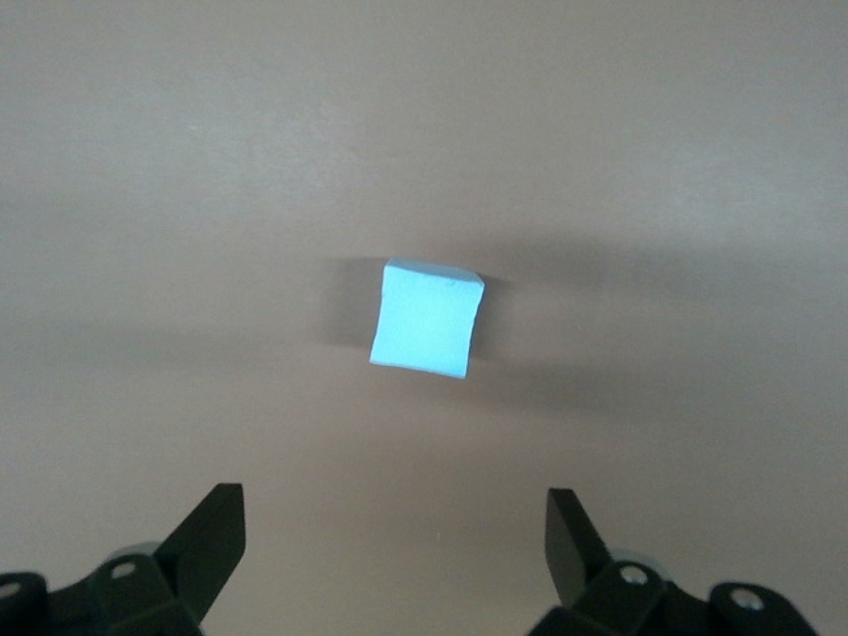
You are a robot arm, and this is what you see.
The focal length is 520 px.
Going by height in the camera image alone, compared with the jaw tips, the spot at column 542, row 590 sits lower.
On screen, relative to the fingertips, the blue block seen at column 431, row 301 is higher.
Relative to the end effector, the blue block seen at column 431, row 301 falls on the right.
